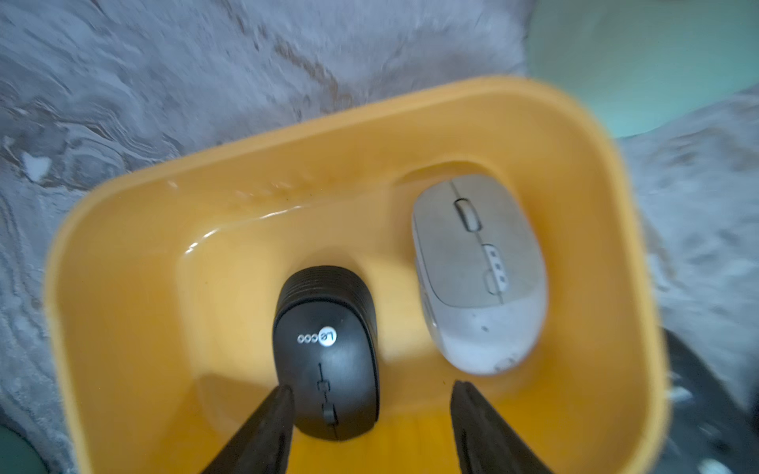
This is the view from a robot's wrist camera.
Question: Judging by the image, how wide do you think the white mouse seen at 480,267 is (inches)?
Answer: 2.3 in

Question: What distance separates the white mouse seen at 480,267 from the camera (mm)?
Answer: 126 mm

